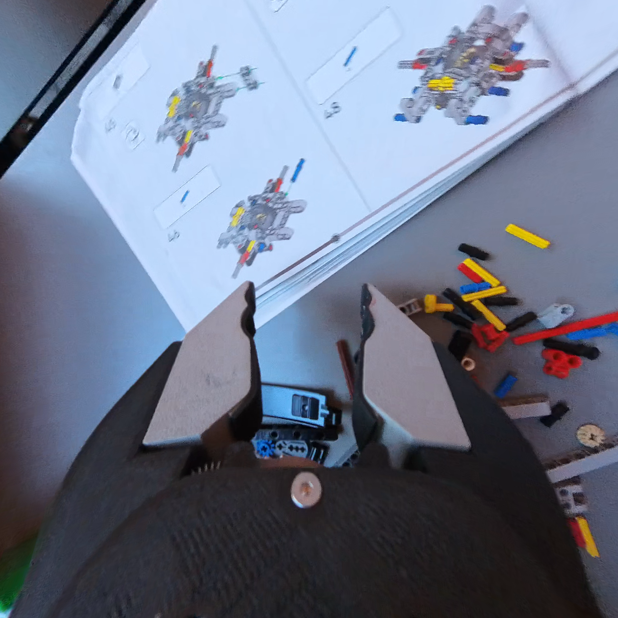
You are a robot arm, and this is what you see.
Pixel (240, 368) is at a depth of 81 mm.
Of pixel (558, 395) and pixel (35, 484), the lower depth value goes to pixel (558, 395).
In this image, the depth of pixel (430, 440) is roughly 62 mm.
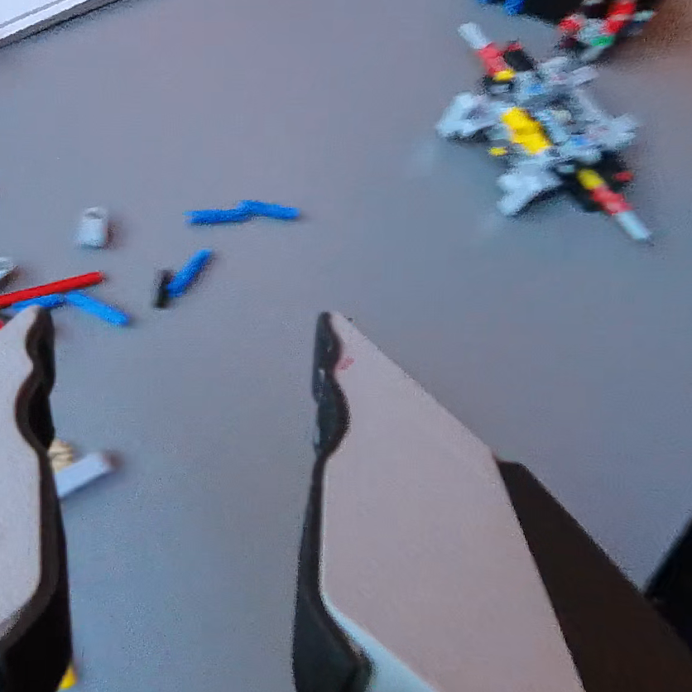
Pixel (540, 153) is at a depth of 332 mm.
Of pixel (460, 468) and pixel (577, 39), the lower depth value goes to pixel (460, 468).
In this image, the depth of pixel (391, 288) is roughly 299 mm.
